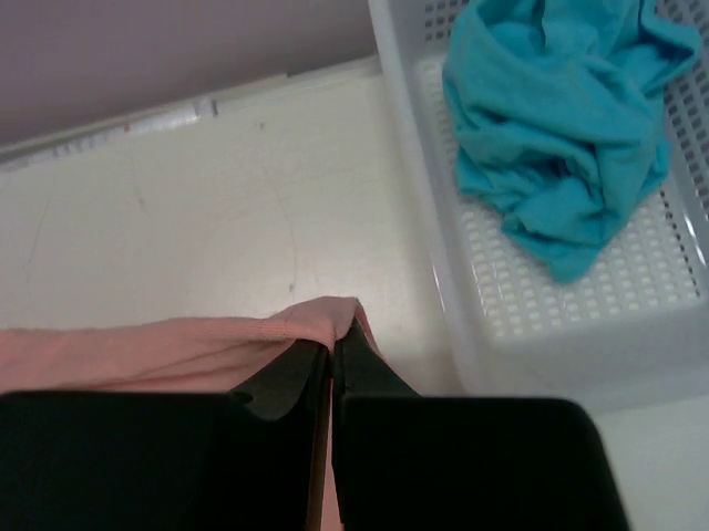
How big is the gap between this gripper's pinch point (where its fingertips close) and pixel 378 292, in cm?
22.1

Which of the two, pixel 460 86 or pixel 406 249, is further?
pixel 406 249

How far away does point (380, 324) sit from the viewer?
0.364 meters

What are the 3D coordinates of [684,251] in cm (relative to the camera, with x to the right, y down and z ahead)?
(26.6, -1.7, 34.7)

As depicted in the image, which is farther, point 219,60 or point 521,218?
point 219,60

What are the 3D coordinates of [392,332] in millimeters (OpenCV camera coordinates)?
(32, 50, 363)

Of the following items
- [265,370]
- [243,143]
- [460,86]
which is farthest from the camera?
[243,143]

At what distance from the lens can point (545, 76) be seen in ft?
0.914

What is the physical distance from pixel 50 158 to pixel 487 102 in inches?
16.04

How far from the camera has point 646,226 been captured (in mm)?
352

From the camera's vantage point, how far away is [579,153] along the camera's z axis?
28.8 centimetres

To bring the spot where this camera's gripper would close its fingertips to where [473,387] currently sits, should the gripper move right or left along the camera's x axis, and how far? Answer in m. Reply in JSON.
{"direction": "right", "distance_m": 0.076}

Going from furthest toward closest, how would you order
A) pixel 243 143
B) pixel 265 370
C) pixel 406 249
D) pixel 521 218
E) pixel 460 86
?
1. pixel 243 143
2. pixel 406 249
3. pixel 521 218
4. pixel 460 86
5. pixel 265 370

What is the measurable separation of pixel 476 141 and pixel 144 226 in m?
0.299

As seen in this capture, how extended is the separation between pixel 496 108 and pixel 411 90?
0.059 meters

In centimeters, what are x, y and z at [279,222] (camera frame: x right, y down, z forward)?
(-6.7, -4.4, 38.7)

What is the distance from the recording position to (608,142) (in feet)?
0.910

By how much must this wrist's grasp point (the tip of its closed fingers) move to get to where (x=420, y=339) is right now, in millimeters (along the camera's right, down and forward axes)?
(61, 39, 210)

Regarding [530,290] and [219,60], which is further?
[219,60]

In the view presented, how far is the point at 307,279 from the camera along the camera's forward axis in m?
0.376

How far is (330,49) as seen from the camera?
15.95 inches

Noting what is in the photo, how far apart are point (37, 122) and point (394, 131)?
0.343 metres

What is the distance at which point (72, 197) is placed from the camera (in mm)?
409

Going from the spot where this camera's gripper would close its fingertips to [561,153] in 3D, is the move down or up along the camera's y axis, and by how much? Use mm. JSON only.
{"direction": "up", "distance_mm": 97}

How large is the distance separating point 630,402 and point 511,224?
16.9cm

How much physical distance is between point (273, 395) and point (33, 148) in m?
0.488

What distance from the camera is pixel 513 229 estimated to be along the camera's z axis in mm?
346
